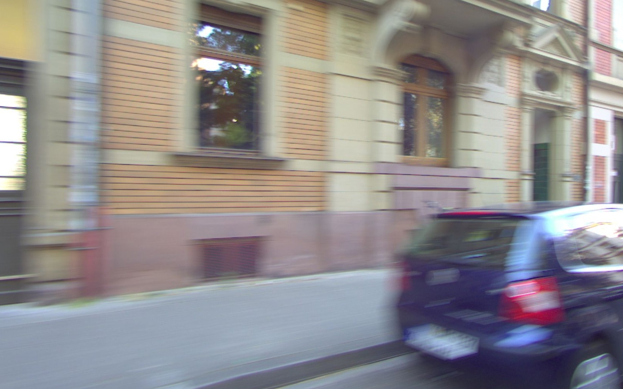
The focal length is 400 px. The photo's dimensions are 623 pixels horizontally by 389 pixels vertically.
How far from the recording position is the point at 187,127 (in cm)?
560

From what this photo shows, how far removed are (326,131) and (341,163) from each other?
55 cm

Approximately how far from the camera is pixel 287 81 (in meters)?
6.13

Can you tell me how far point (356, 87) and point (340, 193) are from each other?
67.1 inches

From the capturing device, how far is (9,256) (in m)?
4.88

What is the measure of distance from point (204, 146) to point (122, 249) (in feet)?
5.53

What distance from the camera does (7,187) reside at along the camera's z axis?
16.0ft

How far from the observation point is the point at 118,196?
5201 mm

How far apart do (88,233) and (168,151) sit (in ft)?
4.28

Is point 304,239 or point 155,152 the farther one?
point 304,239

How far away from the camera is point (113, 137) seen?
16.9ft

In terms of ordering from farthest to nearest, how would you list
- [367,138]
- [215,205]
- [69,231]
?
[367,138]
[215,205]
[69,231]

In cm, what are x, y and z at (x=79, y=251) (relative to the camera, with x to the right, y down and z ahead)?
(-261, 62, 478)

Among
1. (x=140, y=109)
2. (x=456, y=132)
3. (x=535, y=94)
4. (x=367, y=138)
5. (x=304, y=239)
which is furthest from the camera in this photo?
(x=535, y=94)

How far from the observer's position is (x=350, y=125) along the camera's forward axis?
653cm

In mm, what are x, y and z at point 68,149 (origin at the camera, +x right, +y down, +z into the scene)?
(-2809, -508, 4886)

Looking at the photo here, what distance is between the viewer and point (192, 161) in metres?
5.55

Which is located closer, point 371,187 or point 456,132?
point 371,187

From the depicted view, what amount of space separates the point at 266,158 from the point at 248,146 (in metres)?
0.85

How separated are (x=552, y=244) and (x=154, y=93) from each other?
189 inches

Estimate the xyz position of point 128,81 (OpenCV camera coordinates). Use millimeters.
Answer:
(-2284, -1363, 5192)

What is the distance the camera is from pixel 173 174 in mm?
5473

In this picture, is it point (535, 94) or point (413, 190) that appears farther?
point (535, 94)
